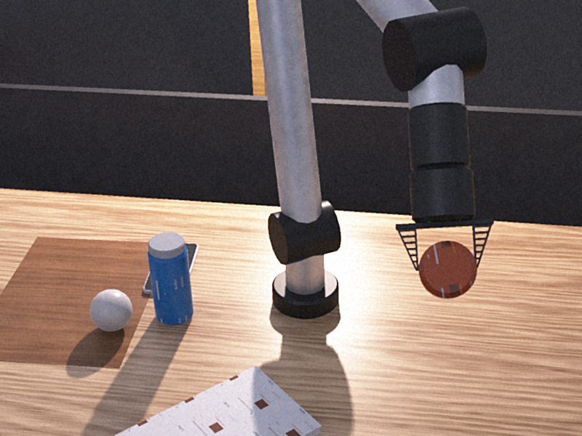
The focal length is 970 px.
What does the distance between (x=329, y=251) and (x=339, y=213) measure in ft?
1.023

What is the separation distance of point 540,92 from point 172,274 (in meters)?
2.972

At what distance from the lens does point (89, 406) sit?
1.401m

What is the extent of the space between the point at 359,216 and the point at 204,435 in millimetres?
632

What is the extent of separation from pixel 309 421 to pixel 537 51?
11.553 feet

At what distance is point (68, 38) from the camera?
15.813 feet

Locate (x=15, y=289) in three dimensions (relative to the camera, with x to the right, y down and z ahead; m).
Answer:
(-0.469, 0.122, 1.652)

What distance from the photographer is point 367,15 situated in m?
4.974

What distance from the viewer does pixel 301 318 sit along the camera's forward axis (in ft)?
5.103

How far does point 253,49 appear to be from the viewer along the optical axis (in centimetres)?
309.0

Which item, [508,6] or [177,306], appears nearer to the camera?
[177,306]

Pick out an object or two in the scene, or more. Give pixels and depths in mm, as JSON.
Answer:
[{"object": "jar", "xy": [170, 278], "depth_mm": 1501}]

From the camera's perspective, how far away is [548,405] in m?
1.377

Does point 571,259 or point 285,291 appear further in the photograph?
point 571,259

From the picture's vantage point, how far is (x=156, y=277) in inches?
59.33

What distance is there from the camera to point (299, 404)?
4.568 ft

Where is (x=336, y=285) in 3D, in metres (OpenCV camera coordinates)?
(0.074, 0.111, 1.577)

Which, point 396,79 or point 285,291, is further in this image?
point 285,291
